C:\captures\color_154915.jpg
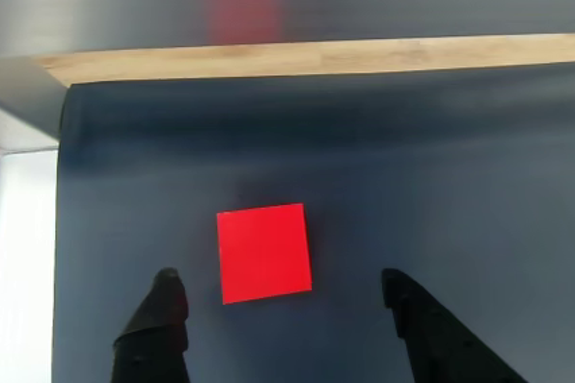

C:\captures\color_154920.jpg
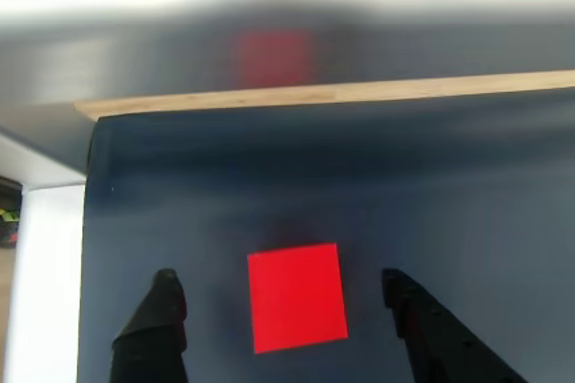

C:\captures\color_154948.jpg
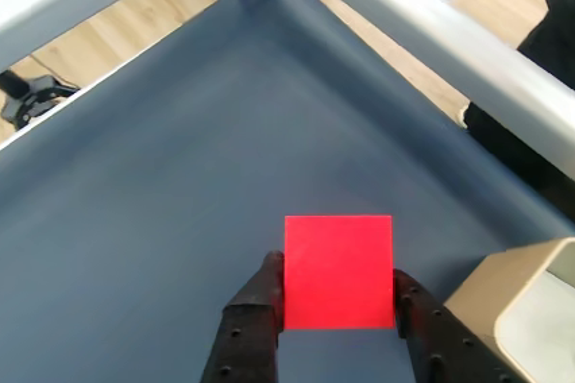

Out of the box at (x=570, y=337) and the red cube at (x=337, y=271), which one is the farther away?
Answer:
box
